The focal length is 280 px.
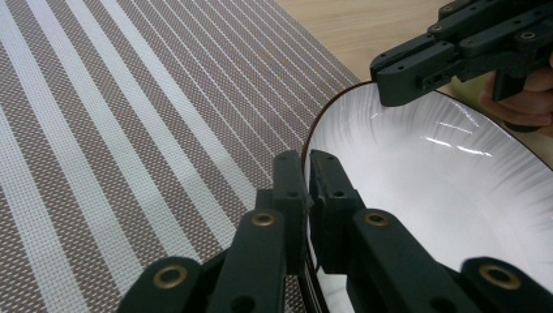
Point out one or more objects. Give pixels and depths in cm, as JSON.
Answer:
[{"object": "plate", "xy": [442, 189], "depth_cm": 18.5}]

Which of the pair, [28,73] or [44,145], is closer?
[44,145]

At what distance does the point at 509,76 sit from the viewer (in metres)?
0.16

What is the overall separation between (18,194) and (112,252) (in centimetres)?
5.2

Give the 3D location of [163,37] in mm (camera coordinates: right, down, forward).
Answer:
(-88, -93, 219)

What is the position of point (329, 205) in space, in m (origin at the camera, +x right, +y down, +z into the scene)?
(0.014, 0.013, 0.076)

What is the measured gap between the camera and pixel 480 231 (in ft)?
0.58

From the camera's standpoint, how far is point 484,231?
176mm

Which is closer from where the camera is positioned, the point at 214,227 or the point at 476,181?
the point at 214,227

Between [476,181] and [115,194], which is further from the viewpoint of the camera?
[476,181]

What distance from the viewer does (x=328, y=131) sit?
0.15 metres

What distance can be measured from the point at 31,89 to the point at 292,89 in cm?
16.8

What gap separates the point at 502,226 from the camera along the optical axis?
6.83 inches

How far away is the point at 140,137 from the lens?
163 mm

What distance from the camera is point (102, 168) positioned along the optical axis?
14.7 cm

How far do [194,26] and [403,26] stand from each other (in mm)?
267

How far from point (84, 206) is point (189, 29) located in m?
0.17

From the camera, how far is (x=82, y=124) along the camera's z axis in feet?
0.52
